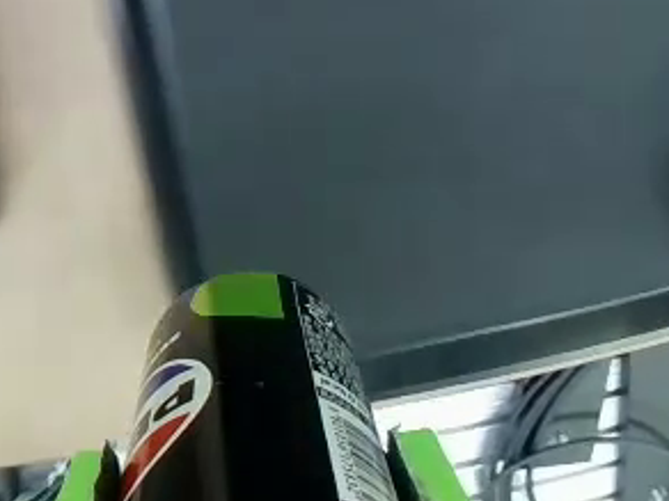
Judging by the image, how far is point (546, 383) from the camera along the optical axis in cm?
51.0

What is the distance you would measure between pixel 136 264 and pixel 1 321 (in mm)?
63

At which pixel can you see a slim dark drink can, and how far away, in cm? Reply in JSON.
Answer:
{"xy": [253, 406], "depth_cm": 14.3}

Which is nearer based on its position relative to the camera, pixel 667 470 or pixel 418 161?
pixel 418 161

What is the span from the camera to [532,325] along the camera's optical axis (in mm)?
342

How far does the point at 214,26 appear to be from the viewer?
0.283m

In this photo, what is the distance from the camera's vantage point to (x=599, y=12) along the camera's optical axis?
0.298 meters

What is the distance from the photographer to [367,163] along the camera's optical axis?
0.308 meters

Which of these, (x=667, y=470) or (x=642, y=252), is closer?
(x=642, y=252)

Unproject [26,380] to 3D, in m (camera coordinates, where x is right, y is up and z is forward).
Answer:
(-0.128, -0.056, 0.329)

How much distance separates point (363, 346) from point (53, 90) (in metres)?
0.158

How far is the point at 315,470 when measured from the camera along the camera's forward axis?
0.416 ft

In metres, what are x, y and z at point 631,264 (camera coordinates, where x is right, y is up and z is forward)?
(0.126, -0.006, 0.338)

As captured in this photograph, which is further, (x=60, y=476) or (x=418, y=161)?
(x=60, y=476)

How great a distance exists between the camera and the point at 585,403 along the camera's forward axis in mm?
524

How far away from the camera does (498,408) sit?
53.3 cm

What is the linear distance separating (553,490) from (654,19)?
36.9 centimetres

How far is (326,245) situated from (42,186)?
11.1 cm
